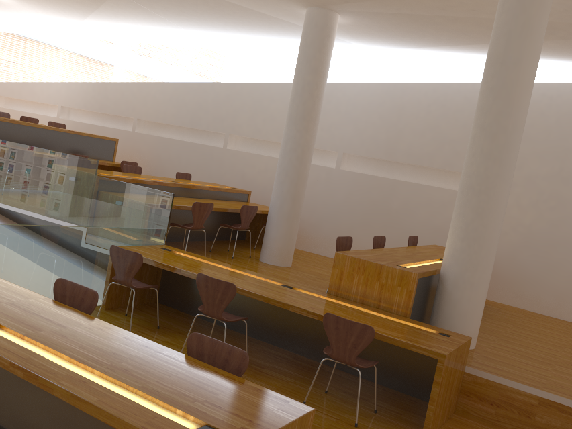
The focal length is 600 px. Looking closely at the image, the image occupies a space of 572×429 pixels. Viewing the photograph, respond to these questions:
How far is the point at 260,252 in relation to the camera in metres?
8.44

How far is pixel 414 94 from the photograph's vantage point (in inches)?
343

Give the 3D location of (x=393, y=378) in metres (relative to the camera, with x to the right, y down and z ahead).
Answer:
(0.89, 1.36, 4.91)

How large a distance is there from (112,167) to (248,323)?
19.4 ft

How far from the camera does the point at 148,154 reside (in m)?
11.2

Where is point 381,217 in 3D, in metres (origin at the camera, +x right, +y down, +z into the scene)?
(1.43, 0.04, 8.90)

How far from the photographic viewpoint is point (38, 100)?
1281 centimetres

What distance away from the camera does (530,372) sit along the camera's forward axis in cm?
481

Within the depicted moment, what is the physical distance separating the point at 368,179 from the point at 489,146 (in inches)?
158

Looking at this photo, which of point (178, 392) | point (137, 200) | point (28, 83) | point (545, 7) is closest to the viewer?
point (178, 392)

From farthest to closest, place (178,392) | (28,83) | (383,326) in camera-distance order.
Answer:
(28,83), (383,326), (178,392)

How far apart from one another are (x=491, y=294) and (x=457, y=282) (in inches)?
129

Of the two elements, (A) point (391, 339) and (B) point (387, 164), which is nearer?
(A) point (391, 339)

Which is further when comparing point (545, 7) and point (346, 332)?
point (545, 7)

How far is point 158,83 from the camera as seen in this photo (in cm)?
1114

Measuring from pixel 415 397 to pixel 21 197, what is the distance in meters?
5.10

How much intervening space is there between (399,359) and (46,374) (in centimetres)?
315

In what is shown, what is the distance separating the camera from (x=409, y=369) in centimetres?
485

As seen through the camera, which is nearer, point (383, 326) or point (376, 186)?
point (383, 326)

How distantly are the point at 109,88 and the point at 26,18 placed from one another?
2.58m

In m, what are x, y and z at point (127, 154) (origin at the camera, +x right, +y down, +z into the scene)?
(-3.06, -1.16, 11.48)

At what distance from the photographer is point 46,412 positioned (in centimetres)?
242

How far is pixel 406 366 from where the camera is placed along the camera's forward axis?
486 cm
